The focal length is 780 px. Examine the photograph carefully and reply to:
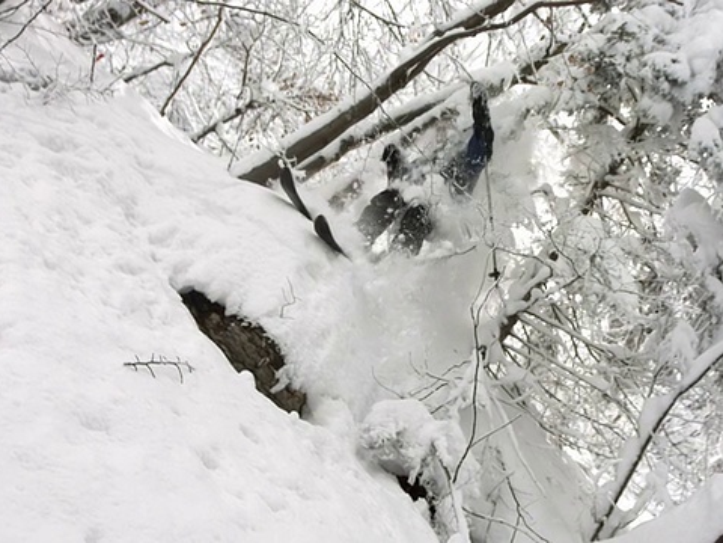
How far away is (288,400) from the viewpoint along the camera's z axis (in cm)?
466

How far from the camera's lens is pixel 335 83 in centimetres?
772

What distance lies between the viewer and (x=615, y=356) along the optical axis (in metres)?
6.46

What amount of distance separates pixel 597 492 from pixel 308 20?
14.4ft

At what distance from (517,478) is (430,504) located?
4.74ft

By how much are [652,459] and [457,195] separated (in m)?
2.62

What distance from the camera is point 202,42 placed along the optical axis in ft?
24.7

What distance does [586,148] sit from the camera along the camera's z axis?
642 cm

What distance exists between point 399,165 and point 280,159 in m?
0.98

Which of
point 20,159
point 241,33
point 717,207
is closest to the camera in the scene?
point 20,159

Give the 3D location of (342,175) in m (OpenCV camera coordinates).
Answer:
(-0.18, -0.90, 7.39)

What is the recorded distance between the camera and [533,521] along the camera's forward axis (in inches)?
222

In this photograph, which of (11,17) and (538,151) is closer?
(11,17)

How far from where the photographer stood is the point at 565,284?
6191 mm

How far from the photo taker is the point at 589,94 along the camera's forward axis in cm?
597

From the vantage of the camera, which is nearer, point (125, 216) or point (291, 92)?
point (125, 216)

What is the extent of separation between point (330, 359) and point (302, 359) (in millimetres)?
250

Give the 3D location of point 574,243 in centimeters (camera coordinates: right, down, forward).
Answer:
(168, -22, 610)

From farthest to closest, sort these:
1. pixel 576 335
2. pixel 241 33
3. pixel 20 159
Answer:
pixel 241 33 > pixel 576 335 > pixel 20 159

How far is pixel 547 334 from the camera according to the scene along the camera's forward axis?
6840 mm

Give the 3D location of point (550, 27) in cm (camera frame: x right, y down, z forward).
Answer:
(161, -207, 657)

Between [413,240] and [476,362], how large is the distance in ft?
4.58

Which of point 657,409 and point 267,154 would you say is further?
point 267,154
